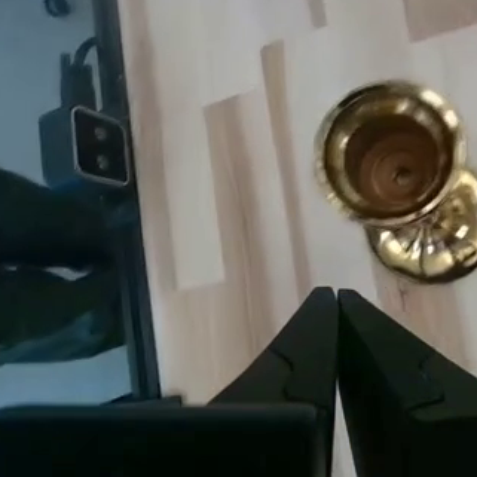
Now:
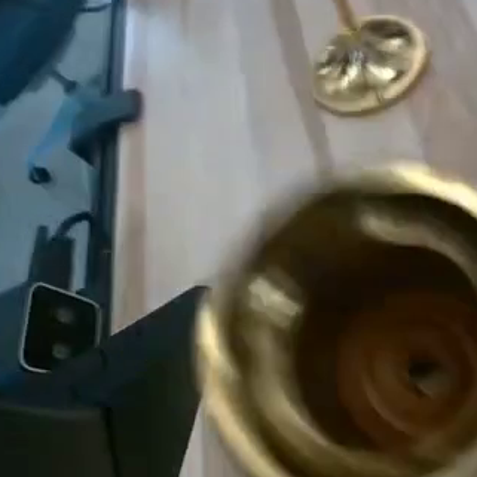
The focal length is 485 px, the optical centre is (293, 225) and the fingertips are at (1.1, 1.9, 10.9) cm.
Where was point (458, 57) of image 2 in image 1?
out of view
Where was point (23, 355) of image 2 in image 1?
[78, 165]
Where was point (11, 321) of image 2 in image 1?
[61, 138]
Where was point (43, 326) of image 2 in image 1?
[87, 142]
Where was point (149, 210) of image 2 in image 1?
[155, 39]
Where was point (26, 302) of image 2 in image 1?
[70, 122]
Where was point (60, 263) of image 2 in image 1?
[86, 88]
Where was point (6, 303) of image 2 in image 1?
[53, 123]
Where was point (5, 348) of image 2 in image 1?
[61, 159]
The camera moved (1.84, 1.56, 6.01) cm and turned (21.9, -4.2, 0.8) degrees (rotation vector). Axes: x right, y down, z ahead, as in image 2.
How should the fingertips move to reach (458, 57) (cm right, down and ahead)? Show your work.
Match in image 1: out of view, so can't triangulate
Estimated depth ≈ 24.6 cm
Right of the camera = (x - centre x) * depth / focal length = (458 - 293) * 24.6 / 485 = 8.4 cm
Down from the camera = (y - centre y) * depth / focal length = (57 - 225) * 24.6 / 485 = -8.5 cm
From the fingertips = (right, down, depth) - fingertips = (8.4, -8.5, 24.6) - (1.1, 1.9, 10.9) = (7.3, -10.4, 13.7) cm
Would closing now pinch that exact spot? no
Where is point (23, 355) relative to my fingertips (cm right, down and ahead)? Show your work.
Match in image 1: (78, 165)
Lens distortion: small
With the camera's turn undone = (78, 165) rotated by (-21.9, 4.2, -0.8) degrees = (115, 355)
Shift in x = 115 - 23 = 92 px
Pixels from centre = 115 - 293 = -178 px
Depth = (focal length * move right - pixels from centre * move ahead) / shift = (485 * 1.84 - (-178) * 6.01) / 92 = (892.4 - (-1069.78)) / 92 = 1962.18 / 92 = 21.3 cm
Right of the camera ≈ -12.0 cm
Down from the camera ≈ 5.8 cm
From the fingertips = (right, down, depth) - fingertips = (-12.0, 5.8, 21.3) - (1.1, 1.9, 10.9) = (-13.1, 3.9, 10.4) cm
Would closing now pinch that exact spot? no
